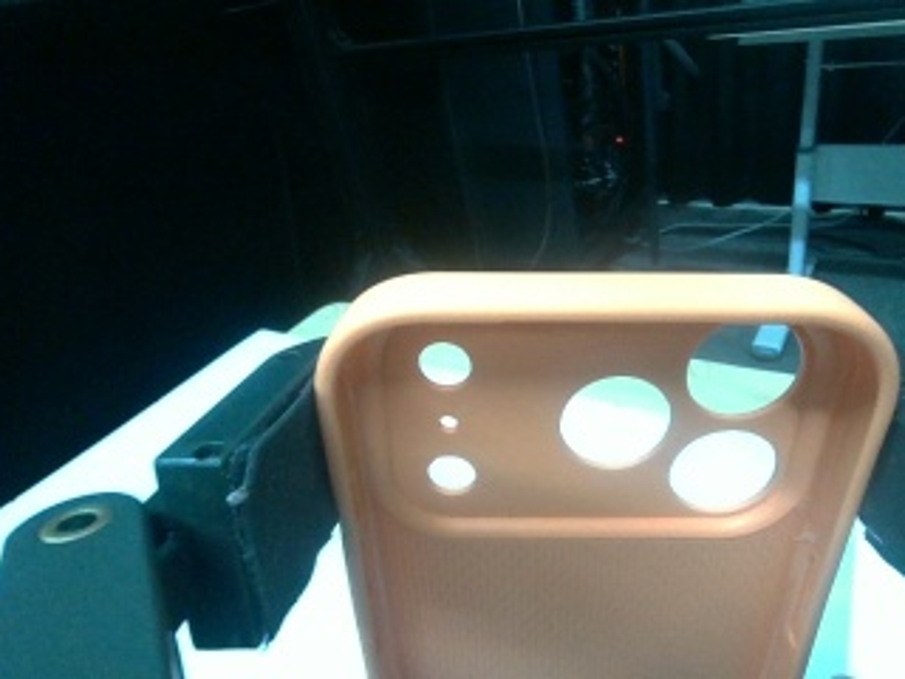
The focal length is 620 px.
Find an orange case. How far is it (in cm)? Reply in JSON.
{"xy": [547, 572], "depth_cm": 9.6}
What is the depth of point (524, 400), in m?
0.09
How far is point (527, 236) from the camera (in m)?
1.65
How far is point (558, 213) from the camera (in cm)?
159.5
